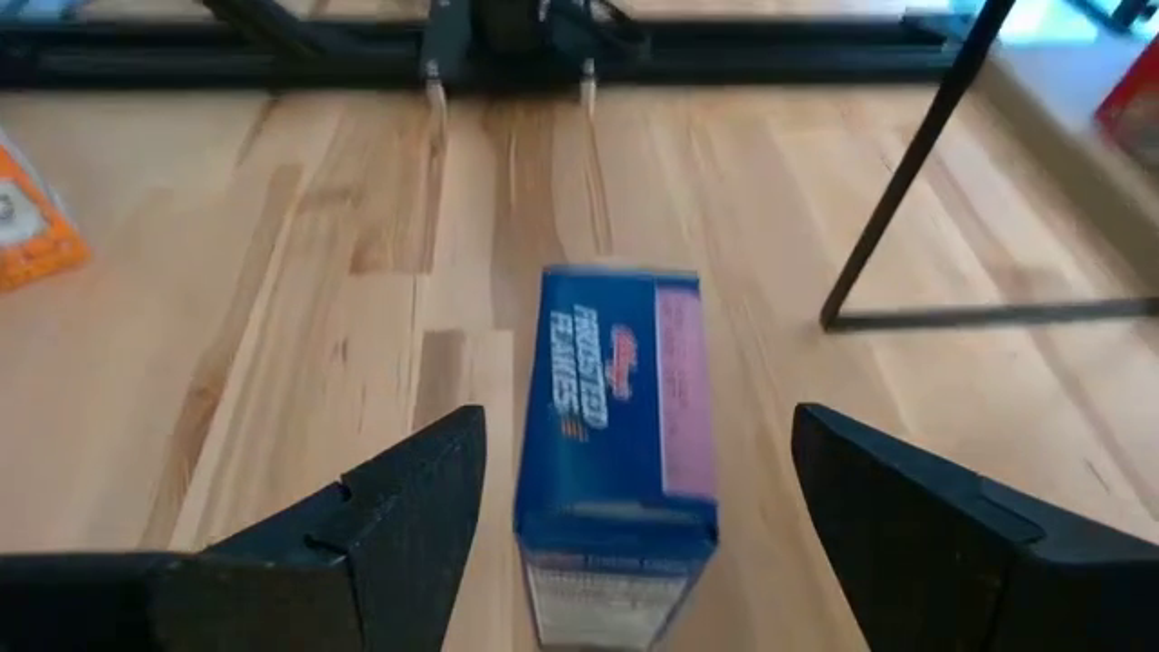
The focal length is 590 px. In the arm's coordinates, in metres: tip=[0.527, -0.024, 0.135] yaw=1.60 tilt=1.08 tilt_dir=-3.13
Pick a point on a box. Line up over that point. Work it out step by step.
Box: at (616, 421)
Where the gripper would land: (641, 459)
Offset right in the picture ≈ -0.005 m
Offset up in the picture ≈ 0.009 m
Picture right, in the arm's axes = (cos(yaw), sin(yaw)) = (cos(1.60), sin(1.60)) = (-0.029, 1.000)
Picture up, in the arm's axes = (-sin(yaw), cos(yaw)) = (-1.000, -0.029)
Move = offset right · picture right + offset up · picture up = -0.005 · (-0.029, 1.000) + 0.009 · (-1.000, -0.029) = (-0.009, -0.005) m
New position = tip + move = (0.527, -0.024) + (-0.009, -0.005) = (0.518, -0.029) m
Distance to move = √((-0.009)² + (-0.005)²) = 0.010 m
Lined up to begin with (within 0.02 m)? 0.010 < 0.02, so yes
